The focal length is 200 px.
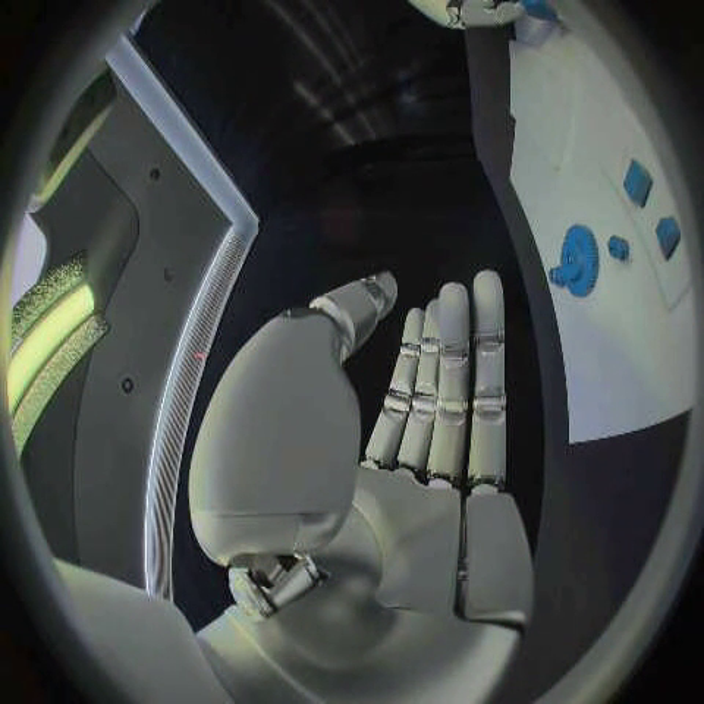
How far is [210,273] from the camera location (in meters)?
1.266

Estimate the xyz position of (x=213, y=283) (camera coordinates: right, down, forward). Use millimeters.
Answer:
(-1074, -422, 1267)

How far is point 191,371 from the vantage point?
1143 millimetres

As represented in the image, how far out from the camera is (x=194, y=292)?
3.910 feet

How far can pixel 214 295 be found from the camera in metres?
1.275

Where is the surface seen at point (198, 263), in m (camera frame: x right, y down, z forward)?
(-1.194, -0.551, 1.200)

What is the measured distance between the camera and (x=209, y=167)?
3.708 ft

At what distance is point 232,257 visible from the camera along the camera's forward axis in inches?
53.83

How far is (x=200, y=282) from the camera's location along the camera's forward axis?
4.018 feet

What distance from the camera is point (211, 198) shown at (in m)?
1.215

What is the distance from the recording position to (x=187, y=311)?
3.770ft

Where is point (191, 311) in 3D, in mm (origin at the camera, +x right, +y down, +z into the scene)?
(-1208, -244, 1179)
